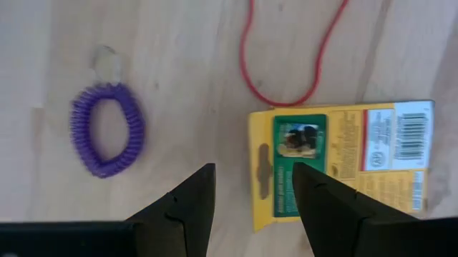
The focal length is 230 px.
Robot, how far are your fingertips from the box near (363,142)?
8 cm

